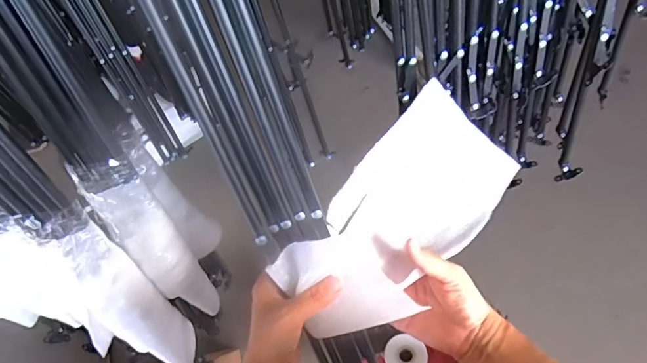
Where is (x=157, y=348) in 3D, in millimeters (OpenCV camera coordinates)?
(-174, 175, 502)

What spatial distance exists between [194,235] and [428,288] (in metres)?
0.28

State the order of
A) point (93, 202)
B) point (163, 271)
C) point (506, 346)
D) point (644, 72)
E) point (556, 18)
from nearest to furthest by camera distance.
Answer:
point (506, 346) < point (93, 202) < point (163, 271) < point (556, 18) < point (644, 72)

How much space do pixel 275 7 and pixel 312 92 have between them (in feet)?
2.03

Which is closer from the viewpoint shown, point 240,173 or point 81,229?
point 81,229

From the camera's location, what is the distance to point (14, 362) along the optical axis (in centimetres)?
124.6

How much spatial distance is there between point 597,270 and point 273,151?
935 mm

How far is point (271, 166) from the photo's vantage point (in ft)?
2.81

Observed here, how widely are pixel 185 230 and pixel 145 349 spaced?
0.429 feet

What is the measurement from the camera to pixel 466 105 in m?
0.54

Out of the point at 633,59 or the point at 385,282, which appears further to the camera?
the point at 633,59

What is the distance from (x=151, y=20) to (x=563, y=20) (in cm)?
56.9

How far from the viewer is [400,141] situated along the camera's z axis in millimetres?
452

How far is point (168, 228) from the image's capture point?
1.595ft

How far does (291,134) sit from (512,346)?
533mm

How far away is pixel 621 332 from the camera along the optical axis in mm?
1218

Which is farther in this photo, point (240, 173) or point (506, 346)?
point (240, 173)

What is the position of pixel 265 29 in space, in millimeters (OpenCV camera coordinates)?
(-88, -231, 728)

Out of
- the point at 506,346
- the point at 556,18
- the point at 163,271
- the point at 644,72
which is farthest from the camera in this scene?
the point at 644,72

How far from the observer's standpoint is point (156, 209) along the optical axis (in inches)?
18.37

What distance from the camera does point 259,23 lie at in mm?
724

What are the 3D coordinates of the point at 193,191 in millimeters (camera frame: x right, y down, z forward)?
(-232, 18, 855)

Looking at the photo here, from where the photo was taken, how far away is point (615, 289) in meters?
1.24
